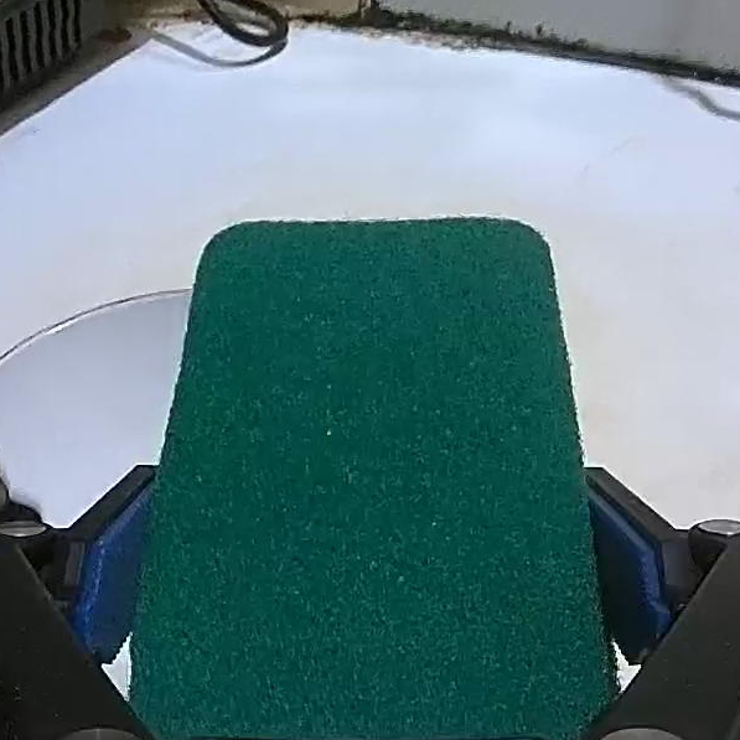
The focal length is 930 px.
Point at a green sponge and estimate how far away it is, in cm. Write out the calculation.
Pixel: (367, 559)
Opposite edges: (157, 480), (583, 482)
Apparent size = √((583 - 157)² + (482 - 480)²) = 426 px
True size ≈ 6.0 cm
Depth = focal length × true size / apparent size = 930 × 6.0 / 426 = 13.1 cm
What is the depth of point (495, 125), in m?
0.424
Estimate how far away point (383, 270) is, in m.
0.159
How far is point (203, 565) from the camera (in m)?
0.119
